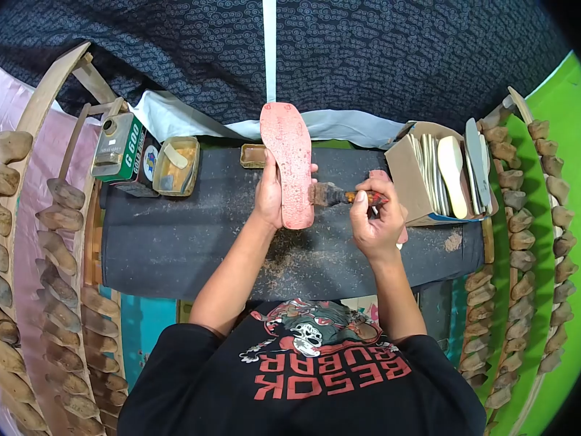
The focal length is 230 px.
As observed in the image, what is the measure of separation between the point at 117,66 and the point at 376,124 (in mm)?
1018

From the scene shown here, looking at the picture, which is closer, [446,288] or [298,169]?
[298,169]

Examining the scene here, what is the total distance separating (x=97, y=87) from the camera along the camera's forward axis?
412 mm

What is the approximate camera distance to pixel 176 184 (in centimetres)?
62.2

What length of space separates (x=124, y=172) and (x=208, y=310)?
372 millimetres

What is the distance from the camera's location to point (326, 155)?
27.25 inches

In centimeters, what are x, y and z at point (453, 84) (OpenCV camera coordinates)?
(60.0, -47.2, 53.4)

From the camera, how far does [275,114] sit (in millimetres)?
386

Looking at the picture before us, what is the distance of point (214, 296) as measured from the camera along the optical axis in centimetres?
37.2

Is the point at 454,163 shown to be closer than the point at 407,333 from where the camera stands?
No

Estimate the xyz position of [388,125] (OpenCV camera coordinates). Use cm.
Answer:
(42.4, -38.8, 83.1)

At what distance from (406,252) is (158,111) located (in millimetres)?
992

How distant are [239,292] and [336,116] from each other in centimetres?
77.8

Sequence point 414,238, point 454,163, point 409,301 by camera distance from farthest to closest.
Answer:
1. point 414,238
2. point 454,163
3. point 409,301

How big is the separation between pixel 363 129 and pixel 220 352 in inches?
37.56

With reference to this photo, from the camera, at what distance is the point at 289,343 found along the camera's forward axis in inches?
10.66

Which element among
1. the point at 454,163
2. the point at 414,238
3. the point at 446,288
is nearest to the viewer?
the point at 454,163

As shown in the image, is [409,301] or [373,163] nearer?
[409,301]

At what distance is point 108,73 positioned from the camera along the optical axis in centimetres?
43.4

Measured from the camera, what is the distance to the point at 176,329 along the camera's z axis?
0.33 meters

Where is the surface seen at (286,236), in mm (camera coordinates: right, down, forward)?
(-11, 51, 630)

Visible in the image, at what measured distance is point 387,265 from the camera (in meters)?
0.32

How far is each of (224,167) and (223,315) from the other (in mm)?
439
